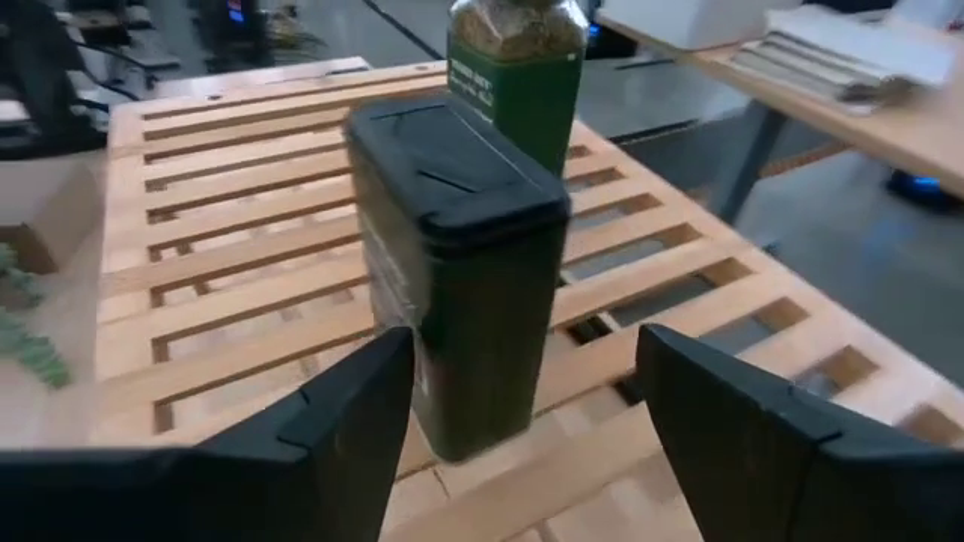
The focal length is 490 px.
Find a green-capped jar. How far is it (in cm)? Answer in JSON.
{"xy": [517, 38], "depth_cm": 17.2}
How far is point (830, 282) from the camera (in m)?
1.504
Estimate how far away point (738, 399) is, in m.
0.071
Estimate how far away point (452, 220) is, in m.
0.086
